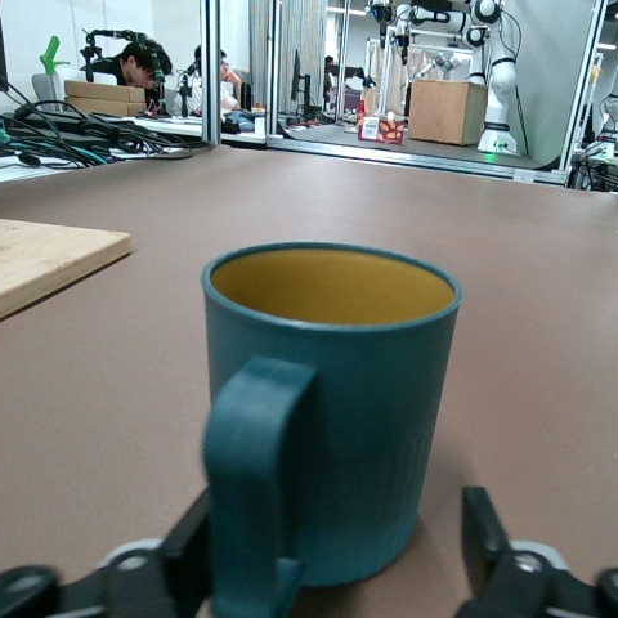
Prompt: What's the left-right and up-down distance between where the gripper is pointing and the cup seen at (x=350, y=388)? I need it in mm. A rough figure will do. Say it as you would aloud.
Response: Right by three millimetres / up by forty-seven millimetres.

